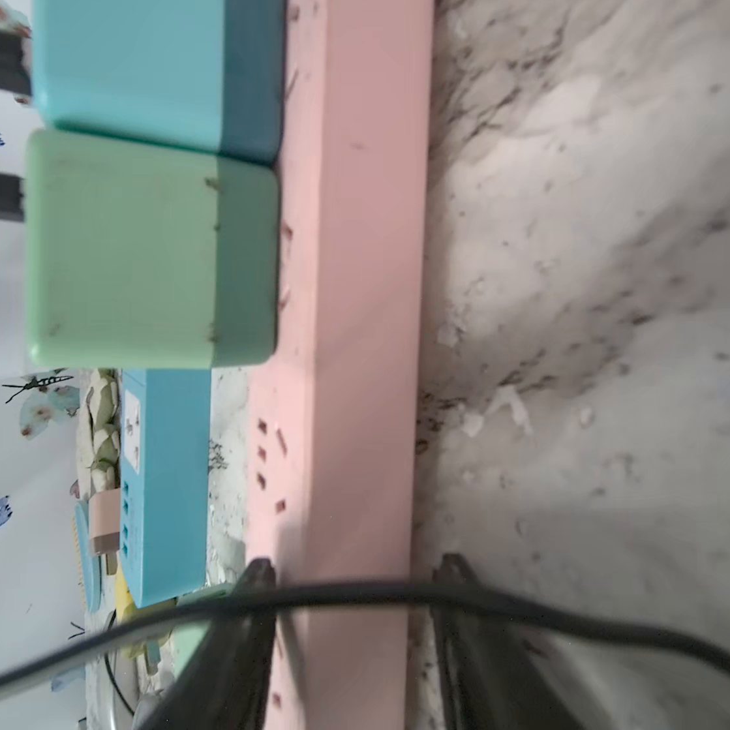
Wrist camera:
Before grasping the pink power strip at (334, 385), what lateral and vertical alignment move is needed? left 2 mm and up 43 mm
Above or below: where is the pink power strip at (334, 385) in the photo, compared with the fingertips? above
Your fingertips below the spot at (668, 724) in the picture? no
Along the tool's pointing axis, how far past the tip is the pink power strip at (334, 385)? 7 mm
